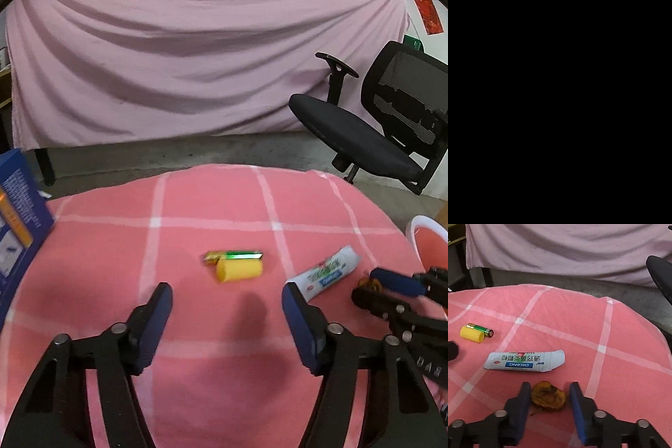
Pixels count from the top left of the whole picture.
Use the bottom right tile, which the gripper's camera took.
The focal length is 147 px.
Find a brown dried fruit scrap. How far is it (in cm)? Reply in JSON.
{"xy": [548, 396], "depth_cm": 11.1}
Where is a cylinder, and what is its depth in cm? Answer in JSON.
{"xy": [472, 333], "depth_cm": 15.5}
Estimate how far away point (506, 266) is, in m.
0.892
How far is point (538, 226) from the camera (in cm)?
64.2
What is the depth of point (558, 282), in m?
1.001
